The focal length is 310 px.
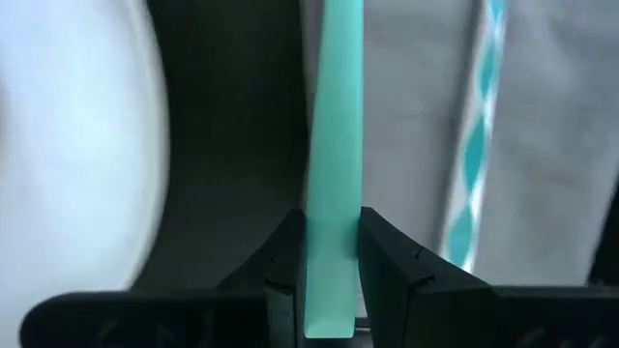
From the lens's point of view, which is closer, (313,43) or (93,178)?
(313,43)

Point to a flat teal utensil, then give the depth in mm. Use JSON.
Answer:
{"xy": [333, 145], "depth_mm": 97}

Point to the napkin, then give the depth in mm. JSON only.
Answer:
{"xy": [416, 106], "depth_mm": 125}

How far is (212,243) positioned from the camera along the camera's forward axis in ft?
0.52

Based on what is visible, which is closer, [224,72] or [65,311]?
[65,311]

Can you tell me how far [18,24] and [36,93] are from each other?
0.03 metres

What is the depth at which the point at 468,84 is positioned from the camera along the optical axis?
4.79 inches

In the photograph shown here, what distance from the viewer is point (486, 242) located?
0.14 m

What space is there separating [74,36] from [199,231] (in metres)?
0.10

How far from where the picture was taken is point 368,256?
0.08m

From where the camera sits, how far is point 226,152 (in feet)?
0.47

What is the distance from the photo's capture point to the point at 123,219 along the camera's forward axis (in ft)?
0.49

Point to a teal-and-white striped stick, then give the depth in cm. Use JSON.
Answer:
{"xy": [476, 135], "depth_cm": 12.6}

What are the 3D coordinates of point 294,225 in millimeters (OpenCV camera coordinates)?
(-4, 15, 91)

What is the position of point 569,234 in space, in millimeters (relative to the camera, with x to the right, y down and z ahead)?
(116, 27, 138)

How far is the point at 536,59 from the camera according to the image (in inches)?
4.56

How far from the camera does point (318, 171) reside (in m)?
0.10

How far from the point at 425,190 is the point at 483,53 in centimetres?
5.8

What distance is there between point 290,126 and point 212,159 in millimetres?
40
